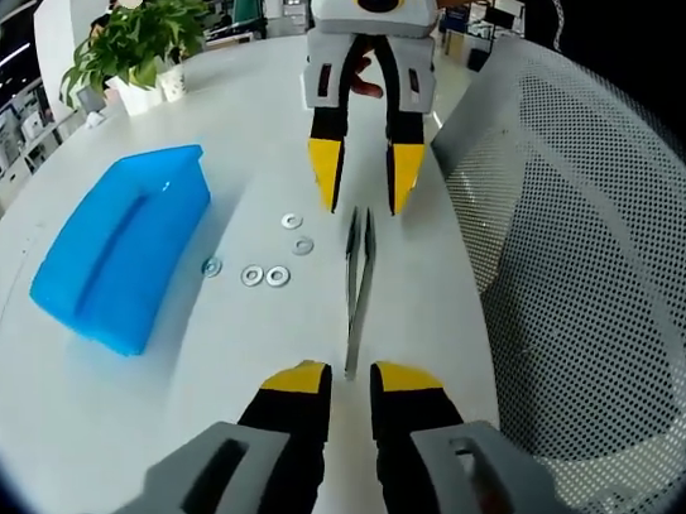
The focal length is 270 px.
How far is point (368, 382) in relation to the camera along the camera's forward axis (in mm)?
128

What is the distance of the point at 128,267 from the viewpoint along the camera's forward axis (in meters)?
0.12

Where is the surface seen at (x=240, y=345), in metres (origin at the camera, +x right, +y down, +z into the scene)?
(-0.059, 0.052, 0.140)

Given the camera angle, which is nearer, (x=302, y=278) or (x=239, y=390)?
(x=239, y=390)

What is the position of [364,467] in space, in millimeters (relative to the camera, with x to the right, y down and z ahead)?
(10, 104, 100)

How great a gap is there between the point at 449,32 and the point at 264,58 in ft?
16.16

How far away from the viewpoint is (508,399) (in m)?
0.14

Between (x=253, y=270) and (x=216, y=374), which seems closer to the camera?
(x=216, y=374)

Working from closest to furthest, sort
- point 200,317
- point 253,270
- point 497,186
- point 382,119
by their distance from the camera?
point 200,317, point 253,270, point 497,186, point 382,119

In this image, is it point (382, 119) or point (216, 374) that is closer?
point (216, 374)

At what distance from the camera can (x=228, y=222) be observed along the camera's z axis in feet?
0.66

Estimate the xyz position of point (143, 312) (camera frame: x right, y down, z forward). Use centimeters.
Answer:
(-12.8, 3.8, 13.3)

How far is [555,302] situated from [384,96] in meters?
0.39

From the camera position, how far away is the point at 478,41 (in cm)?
288.5

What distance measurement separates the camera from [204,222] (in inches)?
7.87

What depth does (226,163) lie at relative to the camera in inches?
10.04

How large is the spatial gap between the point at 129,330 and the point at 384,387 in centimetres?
14.7

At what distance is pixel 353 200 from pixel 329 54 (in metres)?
0.12

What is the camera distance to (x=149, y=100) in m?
0.44

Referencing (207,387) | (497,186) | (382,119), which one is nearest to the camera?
(207,387)

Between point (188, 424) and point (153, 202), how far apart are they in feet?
0.45

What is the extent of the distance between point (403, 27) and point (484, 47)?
4.89 m

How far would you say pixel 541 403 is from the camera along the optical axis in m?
0.11
